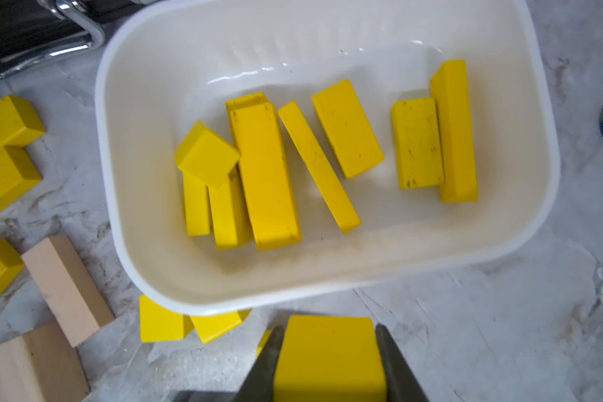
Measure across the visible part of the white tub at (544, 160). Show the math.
Actual size ≈ 24.4 cm
Edge pixels: (105, 190), (547, 87)
Size in the image = √((547 - 105)² + (190 - 87)²) = 454 px
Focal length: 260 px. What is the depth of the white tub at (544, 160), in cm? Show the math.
Depth = focal length · actual size / size in the image = 260 · 24.4 / 454 = 14.0 cm
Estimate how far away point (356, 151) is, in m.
0.176
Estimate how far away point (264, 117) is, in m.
0.176
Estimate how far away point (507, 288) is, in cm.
20.3
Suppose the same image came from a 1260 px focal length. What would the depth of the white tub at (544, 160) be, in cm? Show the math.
Depth = focal length · actual size / size in the image = 1260 · 24.4 / 454 = 67.7 cm
